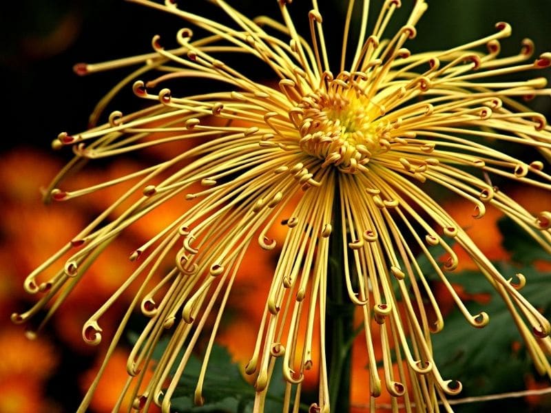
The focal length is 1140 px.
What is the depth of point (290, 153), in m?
0.362
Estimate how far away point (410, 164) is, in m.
0.348
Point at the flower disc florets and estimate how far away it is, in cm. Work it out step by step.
Location: (338, 127)
Edges: (319, 91), (361, 168)
Apparent size = √((361 - 319)² + (168 - 91)²) = 88 px
Real size ≈ 2.7 cm
Depth = focal length · real size / apparent size = 1140 · 2.7 / 88 = 35.0 cm
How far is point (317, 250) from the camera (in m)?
0.341
